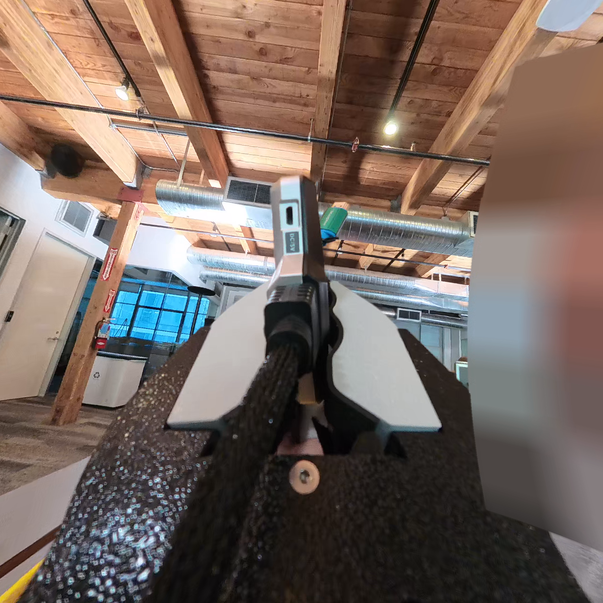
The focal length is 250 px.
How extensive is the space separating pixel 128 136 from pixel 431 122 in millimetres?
3478

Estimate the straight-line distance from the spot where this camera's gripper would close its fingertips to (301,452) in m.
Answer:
0.124

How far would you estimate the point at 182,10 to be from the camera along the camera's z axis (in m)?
1.878

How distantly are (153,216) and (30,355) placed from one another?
2.893 meters

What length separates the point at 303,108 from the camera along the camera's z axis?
246.7 cm

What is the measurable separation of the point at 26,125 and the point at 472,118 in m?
4.969

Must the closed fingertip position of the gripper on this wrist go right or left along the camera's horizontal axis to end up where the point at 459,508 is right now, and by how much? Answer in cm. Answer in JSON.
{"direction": "right", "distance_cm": 2.8}

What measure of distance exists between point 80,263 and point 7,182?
1.469 m

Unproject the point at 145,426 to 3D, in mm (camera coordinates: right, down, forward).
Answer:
(-38, 31, 62)

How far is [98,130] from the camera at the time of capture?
2.792 m

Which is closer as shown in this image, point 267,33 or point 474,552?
point 474,552

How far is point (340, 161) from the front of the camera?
305.1 centimetres

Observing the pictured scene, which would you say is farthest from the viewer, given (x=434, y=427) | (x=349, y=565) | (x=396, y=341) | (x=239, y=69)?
(x=239, y=69)

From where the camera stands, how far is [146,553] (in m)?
0.040

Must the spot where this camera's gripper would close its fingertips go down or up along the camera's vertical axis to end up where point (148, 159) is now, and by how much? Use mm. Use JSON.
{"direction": "up", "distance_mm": 1938}

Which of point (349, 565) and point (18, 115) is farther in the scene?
point (18, 115)

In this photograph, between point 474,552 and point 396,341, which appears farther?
point 396,341

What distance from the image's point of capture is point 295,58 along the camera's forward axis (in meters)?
2.079

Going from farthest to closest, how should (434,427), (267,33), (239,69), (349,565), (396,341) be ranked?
1. (239,69)
2. (267,33)
3. (396,341)
4. (434,427)
5. (349,565)

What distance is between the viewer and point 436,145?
2580 mm

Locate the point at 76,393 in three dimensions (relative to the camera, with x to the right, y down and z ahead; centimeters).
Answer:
(-263.5, 107.3, 296.6)

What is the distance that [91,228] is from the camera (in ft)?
14.443

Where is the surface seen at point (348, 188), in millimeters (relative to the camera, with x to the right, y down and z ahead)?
(642, -1549, 3462)

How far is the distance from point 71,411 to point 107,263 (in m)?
1.807

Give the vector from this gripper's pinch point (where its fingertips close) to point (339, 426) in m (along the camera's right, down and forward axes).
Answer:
(0.010, 0.046, -0.069)

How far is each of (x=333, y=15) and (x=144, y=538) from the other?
2.310 meters

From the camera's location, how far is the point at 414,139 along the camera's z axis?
104.27 inches
